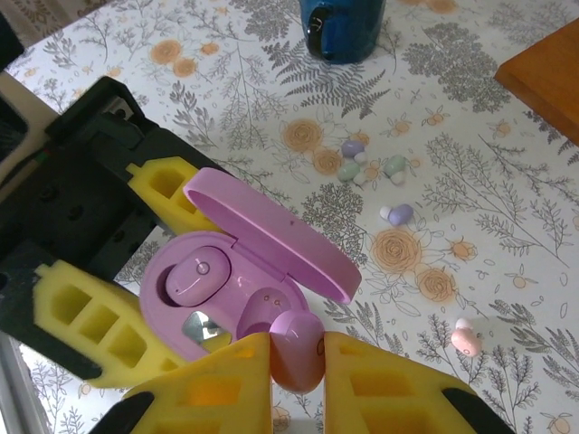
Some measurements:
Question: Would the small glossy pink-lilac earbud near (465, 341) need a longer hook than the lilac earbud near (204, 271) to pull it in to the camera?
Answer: yes

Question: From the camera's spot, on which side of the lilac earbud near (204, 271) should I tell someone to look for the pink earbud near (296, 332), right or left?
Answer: right

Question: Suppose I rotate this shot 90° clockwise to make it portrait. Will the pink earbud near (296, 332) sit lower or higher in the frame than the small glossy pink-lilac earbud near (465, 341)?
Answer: higher

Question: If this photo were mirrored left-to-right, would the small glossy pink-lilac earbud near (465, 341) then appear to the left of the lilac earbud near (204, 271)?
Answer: yes

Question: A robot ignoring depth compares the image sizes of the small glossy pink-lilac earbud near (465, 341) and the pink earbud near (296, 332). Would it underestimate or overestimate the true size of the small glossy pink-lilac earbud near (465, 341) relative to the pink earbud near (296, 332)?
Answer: underestimate

